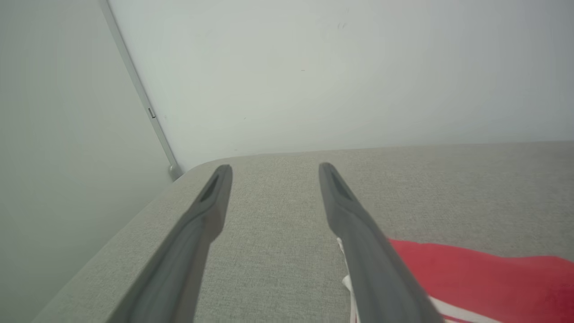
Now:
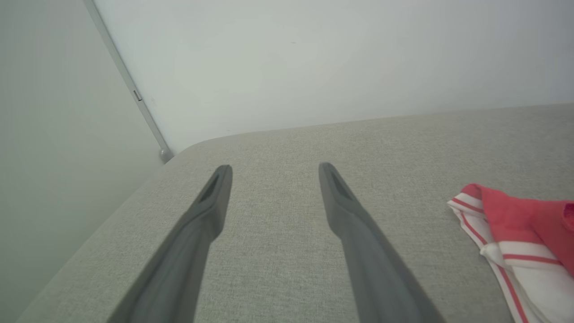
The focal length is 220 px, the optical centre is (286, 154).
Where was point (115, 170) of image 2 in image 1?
[125, 184]
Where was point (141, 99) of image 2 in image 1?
[154, 117]
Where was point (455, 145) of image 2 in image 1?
[458, 181]
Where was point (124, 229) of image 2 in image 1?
[130, 249]
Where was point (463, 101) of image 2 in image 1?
[469, 131]
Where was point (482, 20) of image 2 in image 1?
[487, 55]
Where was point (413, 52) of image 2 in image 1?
[419, 83]
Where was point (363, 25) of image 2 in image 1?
[370, 57]
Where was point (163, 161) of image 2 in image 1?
[172, 178]
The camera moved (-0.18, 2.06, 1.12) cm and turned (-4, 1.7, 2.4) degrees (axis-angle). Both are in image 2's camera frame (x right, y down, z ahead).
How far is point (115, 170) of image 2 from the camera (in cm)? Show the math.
Match in image 1: (125, 184)
Lens distortion: small
Without the rotation = (125, 184) rotated by (4, -1.7, -2.4) degrees = (117, 176)
Disparity in y = 176 - 170 = 6 px, too small to triangulate
Depth ~ 66.1 cm
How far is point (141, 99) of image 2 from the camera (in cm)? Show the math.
Match in image 1: (154, 117)
Lens distortion: small
Without the rotation = (154, 117) rotated by (4, -1.7, -2.4) degrees = (141, 106)
Disparity in y = 106 - 99 = 7 px, too small to triangulate
Depth ~ 75.6 cm
